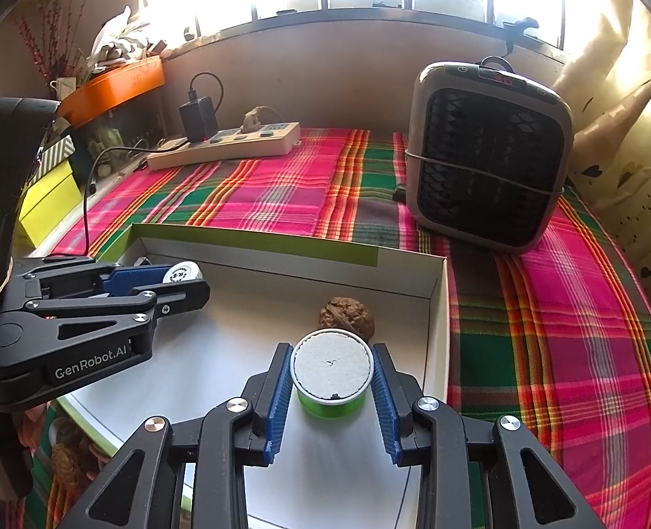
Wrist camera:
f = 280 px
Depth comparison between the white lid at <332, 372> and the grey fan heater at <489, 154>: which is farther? grey fan heater
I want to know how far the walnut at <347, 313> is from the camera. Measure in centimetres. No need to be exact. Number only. 13
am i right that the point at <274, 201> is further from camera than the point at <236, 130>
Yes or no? no
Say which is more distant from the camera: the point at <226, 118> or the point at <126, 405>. point at <226, 118>
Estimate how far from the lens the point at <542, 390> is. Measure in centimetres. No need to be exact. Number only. 11
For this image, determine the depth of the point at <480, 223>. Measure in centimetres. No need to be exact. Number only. 17
